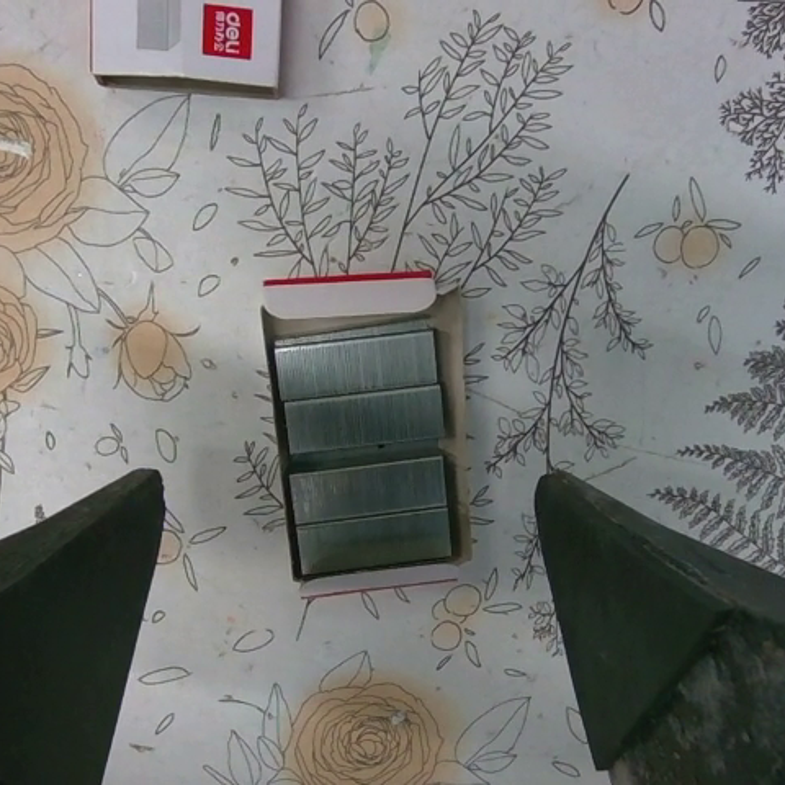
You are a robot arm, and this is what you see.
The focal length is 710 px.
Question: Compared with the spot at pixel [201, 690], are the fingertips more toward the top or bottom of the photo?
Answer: top

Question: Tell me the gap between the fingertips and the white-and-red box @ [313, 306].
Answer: 4.0 centimeters

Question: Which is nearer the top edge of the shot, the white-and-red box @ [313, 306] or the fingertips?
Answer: the white-and-red box @ [313, 306]

